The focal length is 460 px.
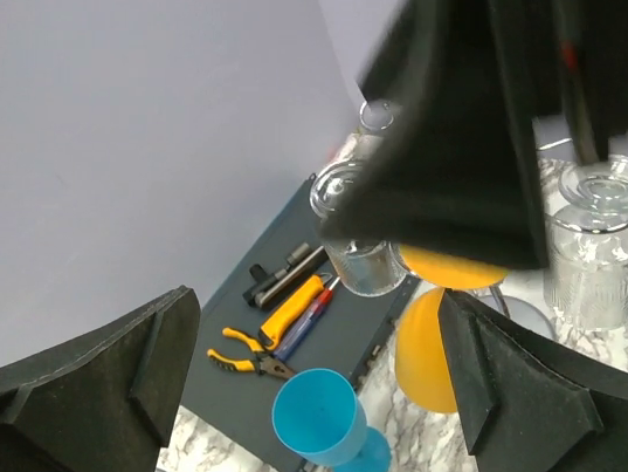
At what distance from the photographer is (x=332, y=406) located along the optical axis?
0.49 metres

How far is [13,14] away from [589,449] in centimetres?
62.6

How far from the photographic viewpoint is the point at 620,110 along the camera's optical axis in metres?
0.11

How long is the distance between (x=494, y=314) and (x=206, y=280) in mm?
708

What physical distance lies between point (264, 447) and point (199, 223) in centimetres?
35.9

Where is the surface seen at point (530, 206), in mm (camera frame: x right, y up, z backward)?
(55, 7, -113)

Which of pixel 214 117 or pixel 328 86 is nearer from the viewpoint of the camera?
pixel 214 117

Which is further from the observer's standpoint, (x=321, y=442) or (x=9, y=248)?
(x=9, y=248)

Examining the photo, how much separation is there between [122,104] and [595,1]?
0.61 metres

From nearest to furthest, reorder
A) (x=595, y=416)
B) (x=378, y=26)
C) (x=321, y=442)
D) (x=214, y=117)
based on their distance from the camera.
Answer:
(x=595, y=416) → (x=321, y=442) → (x=214, y=117) → (x=378, y=26)

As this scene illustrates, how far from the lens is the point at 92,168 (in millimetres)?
600

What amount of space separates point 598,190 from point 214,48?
0.59 meters

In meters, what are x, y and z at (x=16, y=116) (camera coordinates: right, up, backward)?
(-0.330, 0.133, -0.525)

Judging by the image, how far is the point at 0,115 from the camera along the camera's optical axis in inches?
20.24

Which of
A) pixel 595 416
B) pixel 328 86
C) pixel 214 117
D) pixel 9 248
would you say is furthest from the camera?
pixel 328 86

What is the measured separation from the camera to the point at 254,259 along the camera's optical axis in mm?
779

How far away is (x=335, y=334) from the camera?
625mm

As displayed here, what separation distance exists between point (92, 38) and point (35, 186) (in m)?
0.19

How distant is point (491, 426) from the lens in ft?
0.33

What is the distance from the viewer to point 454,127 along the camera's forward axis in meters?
0.11

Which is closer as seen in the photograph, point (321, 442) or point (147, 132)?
point (321, 442)

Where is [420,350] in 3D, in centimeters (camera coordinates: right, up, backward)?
(8.2, -8.8, -34.7)

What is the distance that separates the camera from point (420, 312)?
34.4cm
